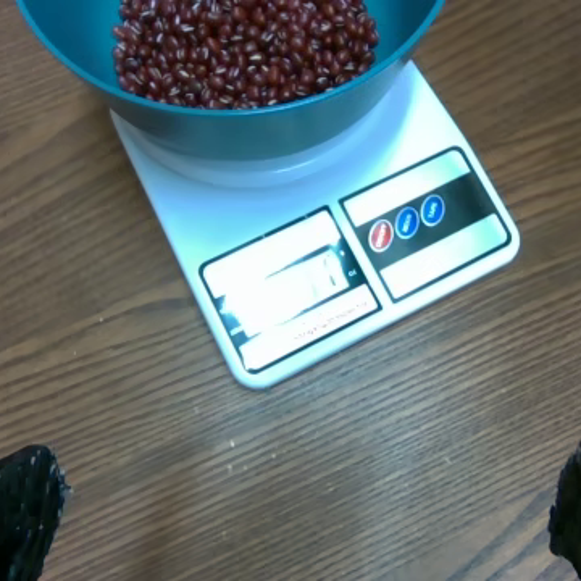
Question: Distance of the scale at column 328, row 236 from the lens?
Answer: around 10 inches

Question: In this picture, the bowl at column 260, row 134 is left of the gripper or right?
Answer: left

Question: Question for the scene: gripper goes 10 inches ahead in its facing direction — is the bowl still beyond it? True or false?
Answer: false

